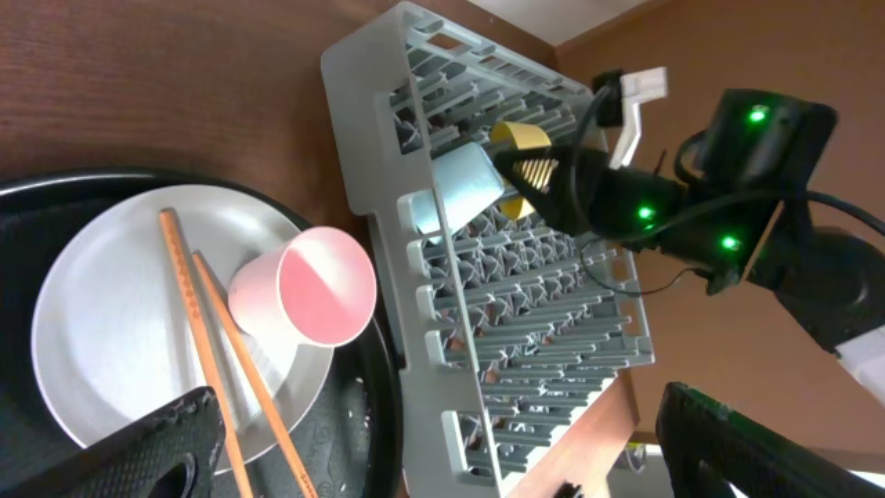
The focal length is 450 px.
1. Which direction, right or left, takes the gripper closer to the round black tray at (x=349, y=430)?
left
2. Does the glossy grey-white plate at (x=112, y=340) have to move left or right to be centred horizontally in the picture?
right
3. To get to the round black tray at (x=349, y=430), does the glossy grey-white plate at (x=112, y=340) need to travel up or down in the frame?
down
